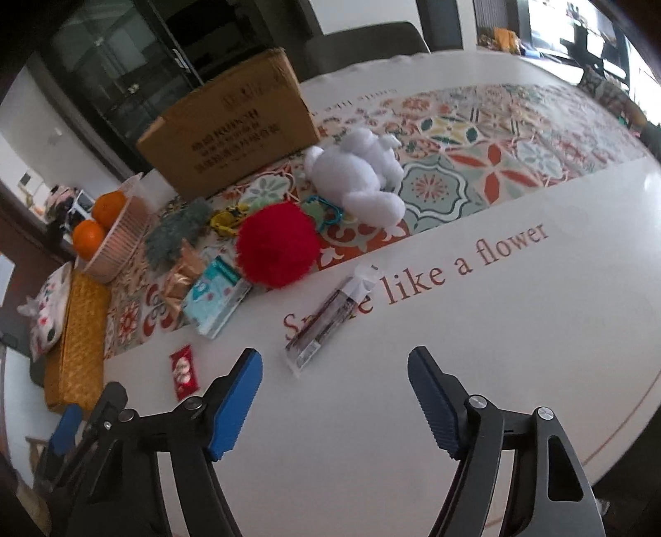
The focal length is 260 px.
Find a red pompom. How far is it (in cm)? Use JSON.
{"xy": [279, 241], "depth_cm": 20.7}
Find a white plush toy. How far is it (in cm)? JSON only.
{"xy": [350, 174], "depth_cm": 21.7}
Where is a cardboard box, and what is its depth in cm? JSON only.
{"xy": [246, 118], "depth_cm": 26.5}
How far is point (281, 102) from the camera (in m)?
0.261
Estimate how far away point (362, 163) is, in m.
0.216
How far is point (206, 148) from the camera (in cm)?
28.2
